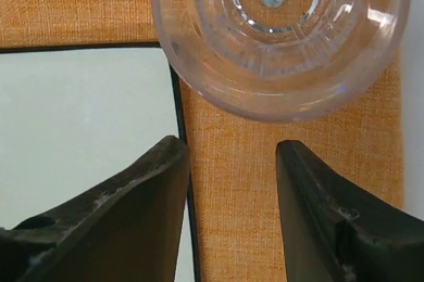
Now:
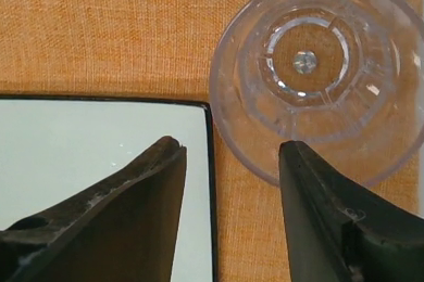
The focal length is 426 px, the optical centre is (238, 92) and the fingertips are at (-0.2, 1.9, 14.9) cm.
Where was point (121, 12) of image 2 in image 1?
out of view
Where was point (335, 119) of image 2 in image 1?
[307, 52]
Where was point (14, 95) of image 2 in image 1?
out of view
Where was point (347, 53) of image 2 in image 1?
out of view
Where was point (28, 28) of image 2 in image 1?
out of view
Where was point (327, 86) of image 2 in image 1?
[299, 20]
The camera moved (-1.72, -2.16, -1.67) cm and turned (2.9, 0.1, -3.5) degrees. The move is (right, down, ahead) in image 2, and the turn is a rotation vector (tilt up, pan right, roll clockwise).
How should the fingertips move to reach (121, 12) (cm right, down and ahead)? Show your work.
In image 1: out of view, so can't triangulate
Depth by eye ≈ 24.0 cm
Right of the camera = (x − centre x) × depth / focal length = (121 − 238) × 24.0 / 426 = -6.6 cm
Down from the camera = (y − centre y) × depth / focal length = (12 − 92) × 24.0 / 426 = -4.5 cm
Offset = (right, down, depth) − fingertips = (-6.6, -4.5, 24.0) − (-0.2, 1.9, 14.9) = (-6.4, -6.4, 9.1) cm
If I closed now, would that point be between the fingertips? no
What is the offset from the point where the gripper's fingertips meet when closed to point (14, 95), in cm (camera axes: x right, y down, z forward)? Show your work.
In image 1: out of view, so can't triangulate
Depth by eye ≈ 24.8 cm
Right of the camera ≈ -13.2 cm
Down from the camera ≈ 0.2 cm
Offset = (right, down, depth) − fingertips = (-13.2, 0.2, 24.8) − (-0.2, 1.9, 14.9) = (-13.0, -1.7, 9.9) cm
If I closed now, would that point be between the fingertips? no
